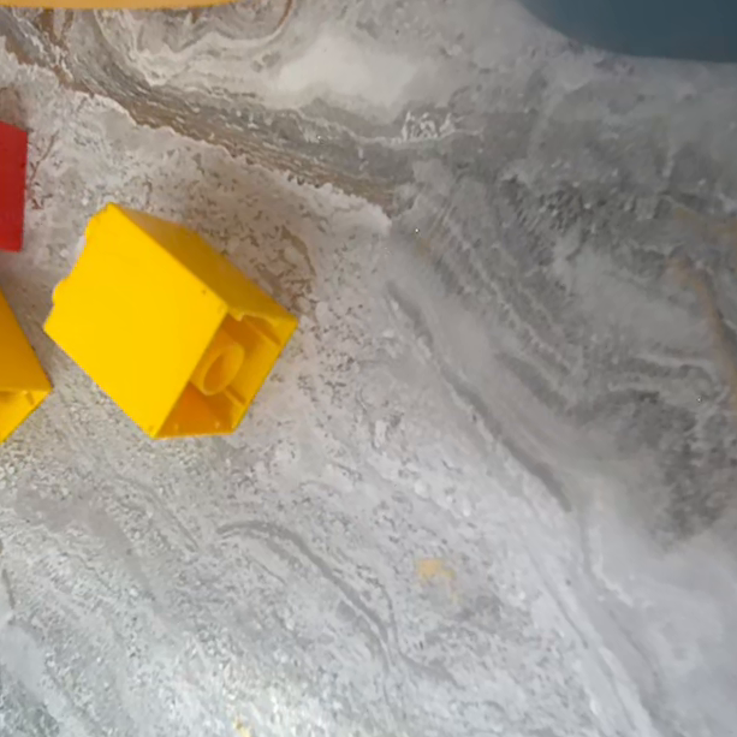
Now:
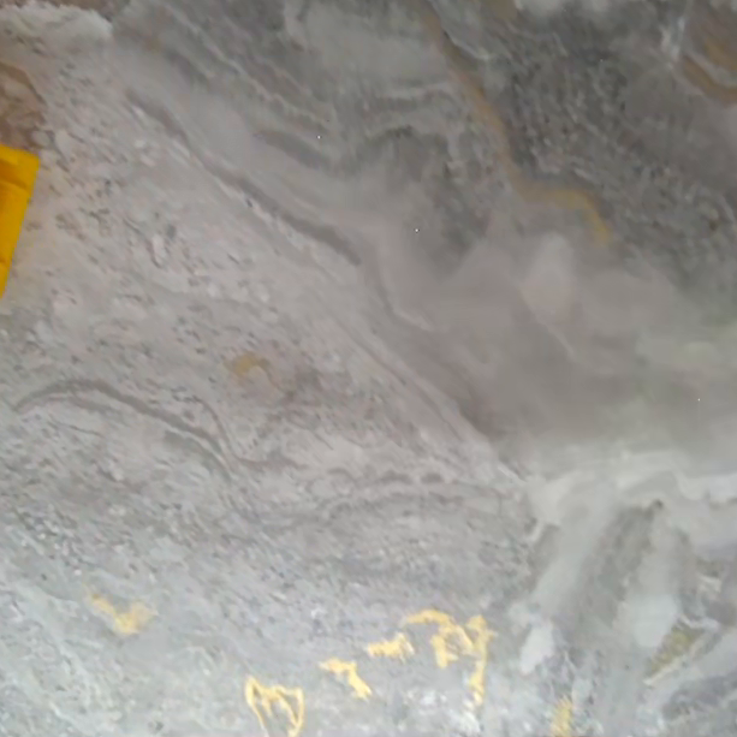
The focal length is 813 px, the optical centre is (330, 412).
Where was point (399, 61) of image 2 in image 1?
[662, 327]
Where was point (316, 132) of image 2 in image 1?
[558, 372]
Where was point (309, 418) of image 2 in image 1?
[479, 643]
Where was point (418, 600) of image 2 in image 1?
out of view
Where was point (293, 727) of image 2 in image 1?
out of view
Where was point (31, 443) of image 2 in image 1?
[224, 566]
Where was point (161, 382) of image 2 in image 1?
[349, 556]
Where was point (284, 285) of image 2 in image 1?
[488, 506]
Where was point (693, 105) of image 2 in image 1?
out of view
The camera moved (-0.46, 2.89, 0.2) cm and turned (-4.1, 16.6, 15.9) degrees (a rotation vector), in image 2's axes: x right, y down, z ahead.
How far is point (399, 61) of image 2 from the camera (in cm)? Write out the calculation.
Same point in image 1: (662, 327)
Lens distortion: small, but non-square pixels can throw off triangulation
Depth: about 16.4 cm
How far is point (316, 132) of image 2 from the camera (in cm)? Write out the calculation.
Same point in image 1: (558, 372)
Lens distortion: small, but non-square pixels can throw off triangulation
Depth: about 16.8 cm
